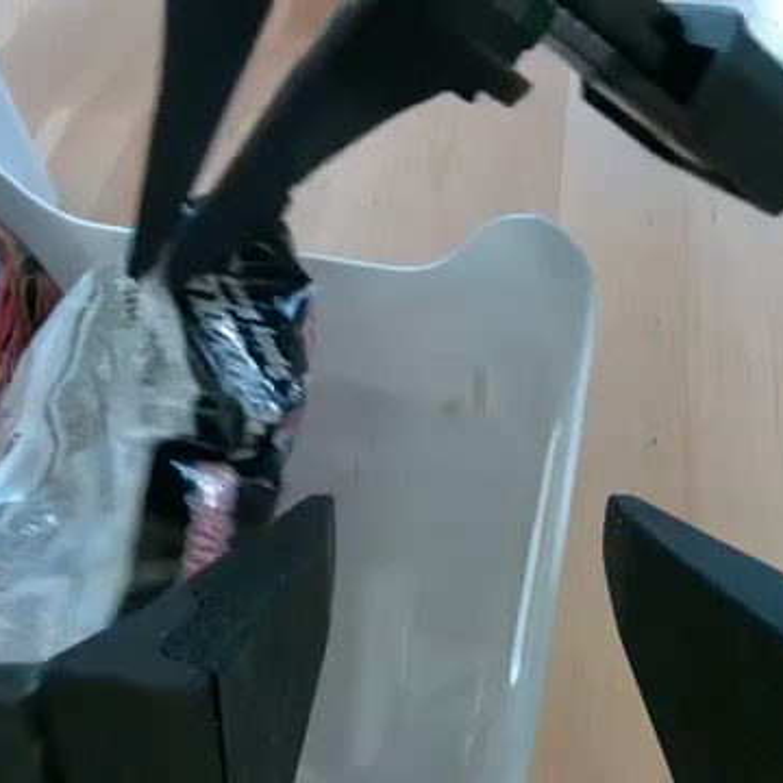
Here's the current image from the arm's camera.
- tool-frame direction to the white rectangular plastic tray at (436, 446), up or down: down
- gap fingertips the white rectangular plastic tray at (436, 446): 117 millimeters
